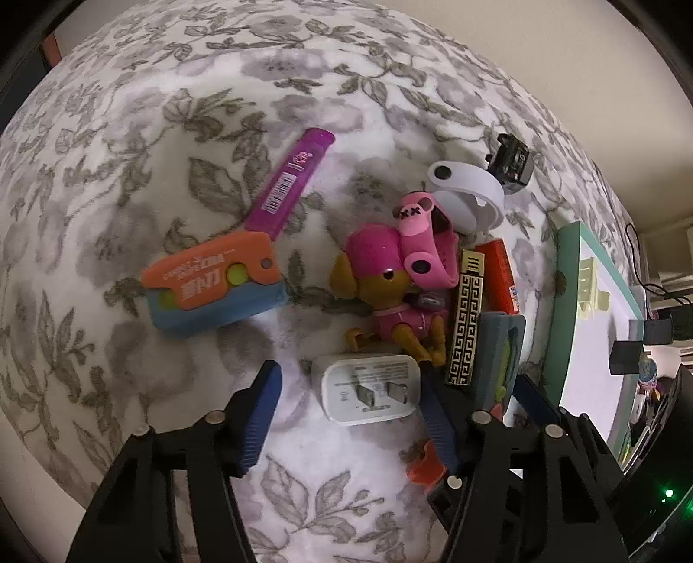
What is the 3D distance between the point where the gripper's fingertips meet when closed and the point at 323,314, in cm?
3.1

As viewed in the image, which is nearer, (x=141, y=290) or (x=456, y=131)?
(x=141, y=290)

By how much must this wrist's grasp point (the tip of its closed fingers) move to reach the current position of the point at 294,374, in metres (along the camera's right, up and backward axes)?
(-0.027, -0.006, -0.005)

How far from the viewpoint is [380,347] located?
144mm

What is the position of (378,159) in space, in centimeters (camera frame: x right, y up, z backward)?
(2.2, 9.4, -16.4)

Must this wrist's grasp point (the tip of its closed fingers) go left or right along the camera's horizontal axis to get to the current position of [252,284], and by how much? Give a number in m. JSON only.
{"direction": "left", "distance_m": 0.042}

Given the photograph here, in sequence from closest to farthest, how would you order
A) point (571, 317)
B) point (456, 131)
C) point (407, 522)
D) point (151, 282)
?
point (151, 282) < point (407, 522) < point (571, 317) < point (456, 131)

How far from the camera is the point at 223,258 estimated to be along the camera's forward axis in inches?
4.49

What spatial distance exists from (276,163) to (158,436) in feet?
0.514

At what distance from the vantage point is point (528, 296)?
18.1 cm

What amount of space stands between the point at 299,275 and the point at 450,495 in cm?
13.1

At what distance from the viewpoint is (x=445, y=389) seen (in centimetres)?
9.4

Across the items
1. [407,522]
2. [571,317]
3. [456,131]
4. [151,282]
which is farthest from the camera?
[456,131]

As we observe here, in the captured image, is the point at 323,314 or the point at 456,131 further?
the point at 456,131

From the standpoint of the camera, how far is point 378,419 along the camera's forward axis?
10.1 cm

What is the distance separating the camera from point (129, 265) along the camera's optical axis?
0.119 metres

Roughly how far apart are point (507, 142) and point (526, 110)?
252mm

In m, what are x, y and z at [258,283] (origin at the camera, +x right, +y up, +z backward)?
(-0.040, 0.007, -0.117)

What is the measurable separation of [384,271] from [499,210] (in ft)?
0.285

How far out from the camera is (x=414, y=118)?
0.178 m

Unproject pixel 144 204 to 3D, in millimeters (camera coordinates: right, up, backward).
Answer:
(-127, 59, -125)

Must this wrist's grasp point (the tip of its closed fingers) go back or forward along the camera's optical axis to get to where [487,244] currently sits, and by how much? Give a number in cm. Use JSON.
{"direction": "forward", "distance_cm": 2.5}

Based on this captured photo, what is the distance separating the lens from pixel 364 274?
0.119 meters

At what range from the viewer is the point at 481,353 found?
0.134 m

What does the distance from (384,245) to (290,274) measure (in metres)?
0.055

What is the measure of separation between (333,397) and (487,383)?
93mm
